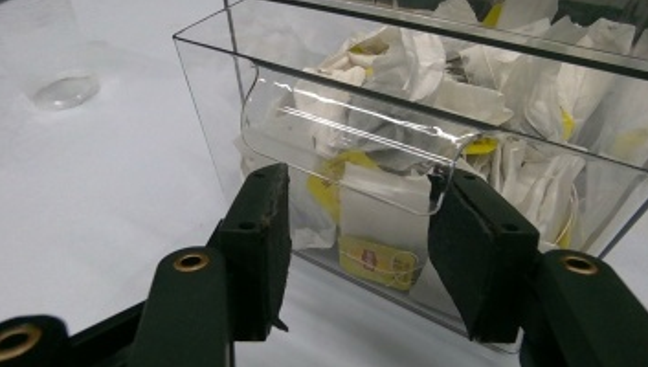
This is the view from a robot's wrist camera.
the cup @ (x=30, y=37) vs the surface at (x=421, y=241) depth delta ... 12.5 cm
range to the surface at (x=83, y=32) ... 39.1 cm
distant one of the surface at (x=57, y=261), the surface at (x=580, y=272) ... The surface at (x=57, y=261)
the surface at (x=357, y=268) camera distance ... 16.5 cm
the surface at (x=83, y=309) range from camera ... 17.9 cm
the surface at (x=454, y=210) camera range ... 8.5 cm
